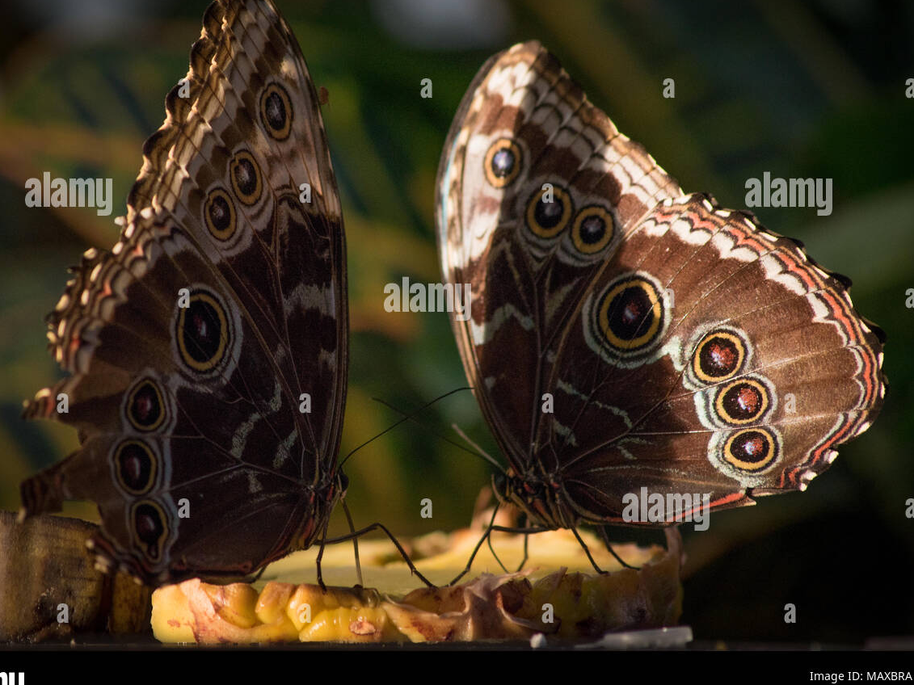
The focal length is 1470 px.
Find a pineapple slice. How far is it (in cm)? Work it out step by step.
Location: (445, 608)
Endpoints: (151, 617), (676, 579)
Apparent size = sqrt((676 - 151)^2 + (617 - 579)^2) = 526 px
True size ≈ 7.9 cm
Depth = focal length * true size / apparent size = 1470 * 7.9 / 526 = 22.1 cm
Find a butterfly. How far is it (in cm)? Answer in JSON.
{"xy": [210, 325], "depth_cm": 21.6}
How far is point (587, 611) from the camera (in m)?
0.22
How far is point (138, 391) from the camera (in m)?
0.21
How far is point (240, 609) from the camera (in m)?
0.22
